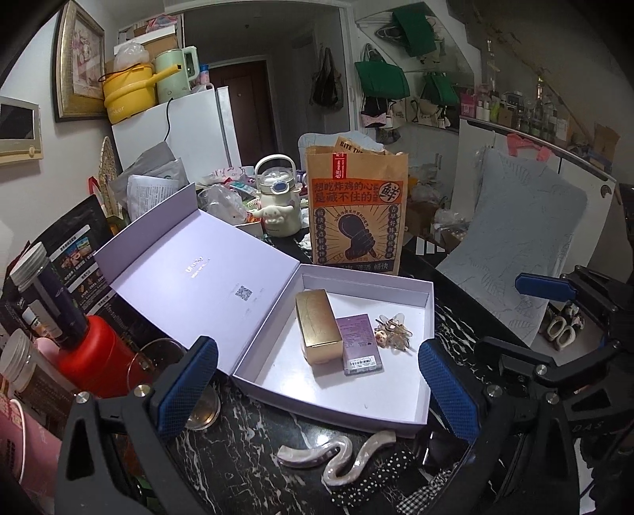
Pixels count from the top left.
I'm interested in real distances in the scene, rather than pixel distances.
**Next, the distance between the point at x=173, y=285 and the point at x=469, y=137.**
Approximately 1809mm.

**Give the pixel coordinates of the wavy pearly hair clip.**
x=337, y=456

